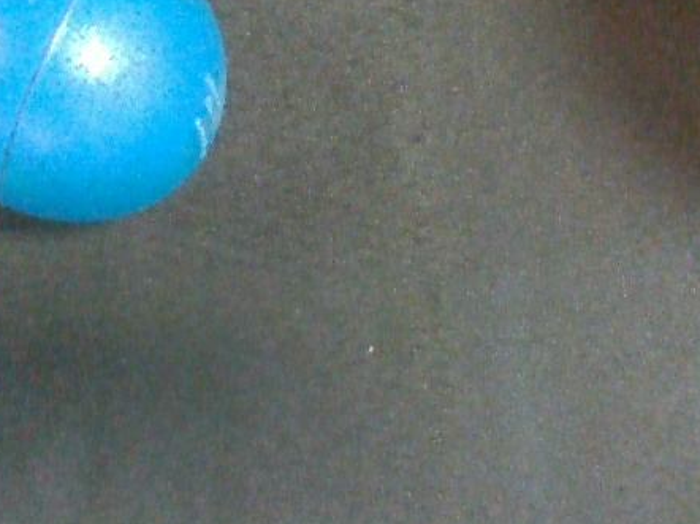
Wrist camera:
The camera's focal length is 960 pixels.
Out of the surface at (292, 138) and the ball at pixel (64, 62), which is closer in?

the ball at pixel (64, 62)

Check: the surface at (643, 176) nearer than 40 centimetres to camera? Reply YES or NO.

YES

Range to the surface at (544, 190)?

23.1 centimetres

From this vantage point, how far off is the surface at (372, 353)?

23.1 centimetres

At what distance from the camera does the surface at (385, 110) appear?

23.3 centimetres

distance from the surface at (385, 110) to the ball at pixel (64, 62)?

8.3 centimetres

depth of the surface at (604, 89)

23.2 centimetres

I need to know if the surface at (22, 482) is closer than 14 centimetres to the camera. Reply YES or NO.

NO

